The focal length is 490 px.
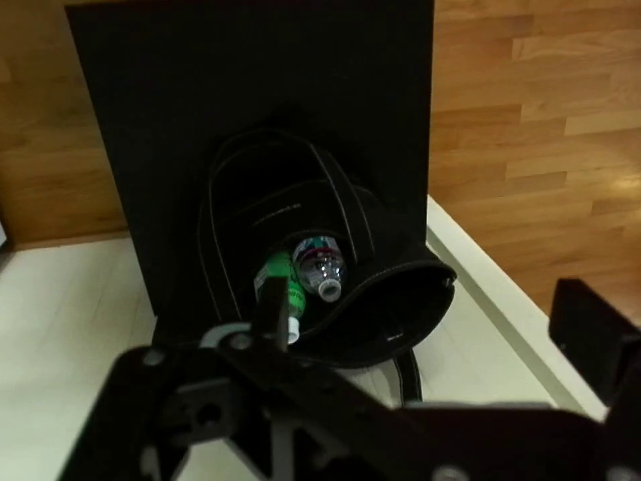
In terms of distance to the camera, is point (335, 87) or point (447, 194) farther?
point (447, 194)

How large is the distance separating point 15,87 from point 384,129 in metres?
0.88

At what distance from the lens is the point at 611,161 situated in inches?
58.98

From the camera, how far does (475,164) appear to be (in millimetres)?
1428

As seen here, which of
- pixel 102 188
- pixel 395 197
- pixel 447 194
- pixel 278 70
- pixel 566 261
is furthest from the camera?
pixel 566 261

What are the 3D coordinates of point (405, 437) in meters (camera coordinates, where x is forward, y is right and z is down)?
(0.076, 0.013, 0.031)

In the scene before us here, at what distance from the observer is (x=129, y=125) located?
780 millimetres

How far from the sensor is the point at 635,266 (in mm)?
1712

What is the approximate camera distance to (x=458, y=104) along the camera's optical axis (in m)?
1.33

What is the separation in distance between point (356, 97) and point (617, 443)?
2.584 ft

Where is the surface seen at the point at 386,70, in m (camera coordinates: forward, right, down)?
(0.802, 0.108, -0.278)

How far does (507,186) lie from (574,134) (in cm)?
23.7

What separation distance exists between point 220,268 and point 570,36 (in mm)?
1178

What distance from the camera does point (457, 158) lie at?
1.41 m

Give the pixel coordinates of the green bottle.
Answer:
(295, 297)

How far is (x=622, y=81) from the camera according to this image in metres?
1.38

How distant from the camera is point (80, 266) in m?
1.22

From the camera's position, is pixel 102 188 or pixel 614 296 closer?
pixel 102 188
